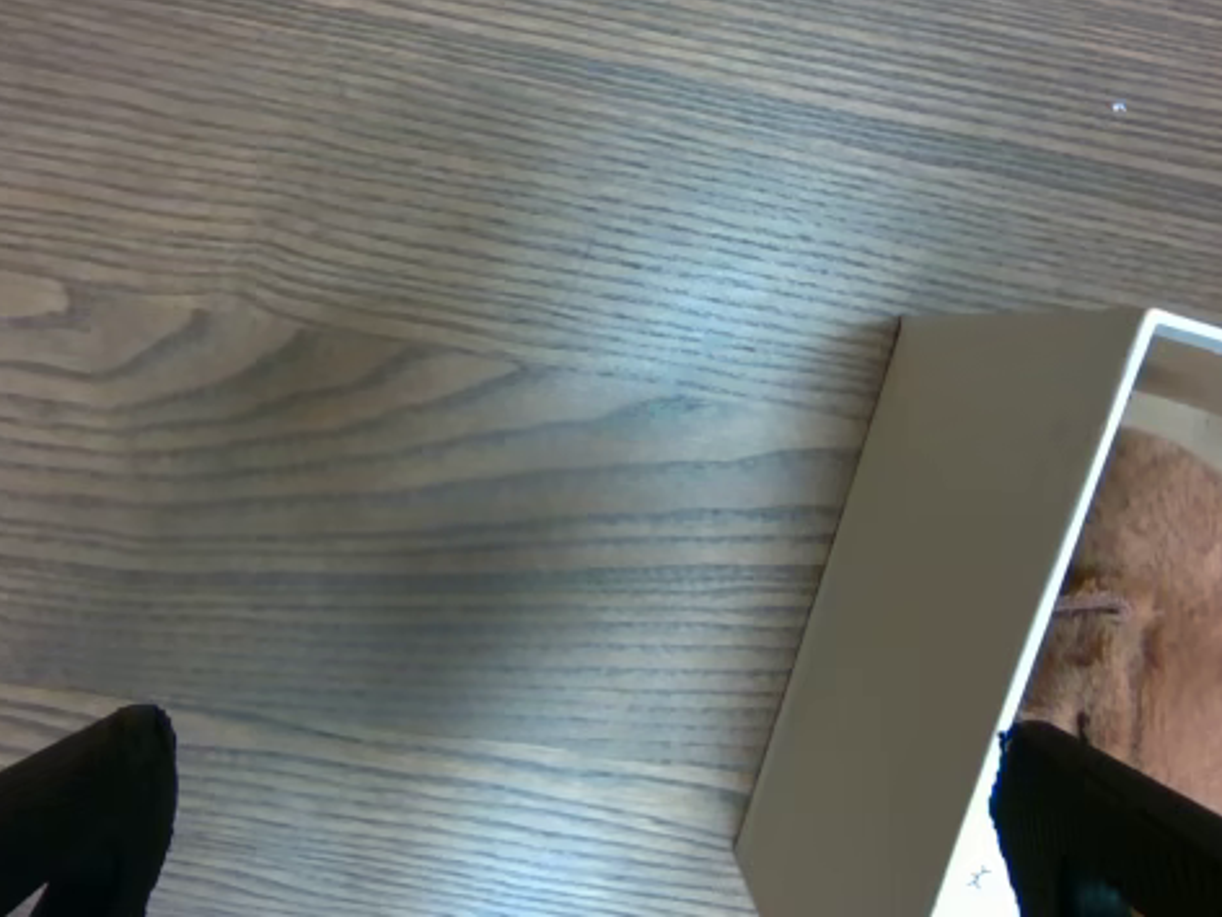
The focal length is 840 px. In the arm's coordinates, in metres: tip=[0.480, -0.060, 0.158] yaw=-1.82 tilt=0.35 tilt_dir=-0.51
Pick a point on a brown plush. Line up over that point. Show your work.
Brown plush: pixel (1176, 661)
Where the gripper would land: (537, 498)
Error right in the picture ≈ 0.126 m
Error up in the picture ≈ -0.015 m
Picture right, in the arm's axes = (cos(yaw), sin(yaw)) = (cos(-1.82), sin(-1.82)) = (-0.247, -0.969)
Picture up, in the arm's axes = (-sin(yaw), cos(yaw)) = (0.969, -0.247)
Move = error right × picture right + error up × picture up = 0.126 × (-0.247, -0.969) + (-0.015) × (0.969, -0.247) = (-0.046, -0.118) m
Goal = tip + move = (0.480, -0.060) + (-0.046, -0.118) = (0.434, -0.178) m
Distance to move = √((-0.046)² + (-0.118)²) = 0.127 m
Lined up before moving (within 0.02 m)? 0.127 ≥ 0.02, so no
